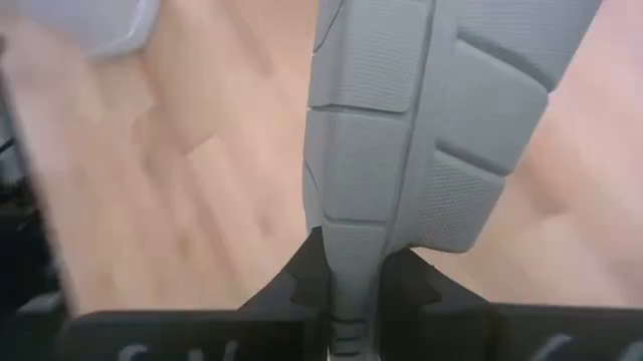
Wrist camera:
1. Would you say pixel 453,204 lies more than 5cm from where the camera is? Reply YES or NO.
YES
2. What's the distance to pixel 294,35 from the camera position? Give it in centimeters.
~35.3cm
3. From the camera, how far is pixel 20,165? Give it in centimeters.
~42.9cm
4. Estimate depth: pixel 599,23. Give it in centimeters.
~27.6cm
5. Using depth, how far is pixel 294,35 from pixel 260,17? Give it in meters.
~0.051m
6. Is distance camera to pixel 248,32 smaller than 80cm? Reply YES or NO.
YES
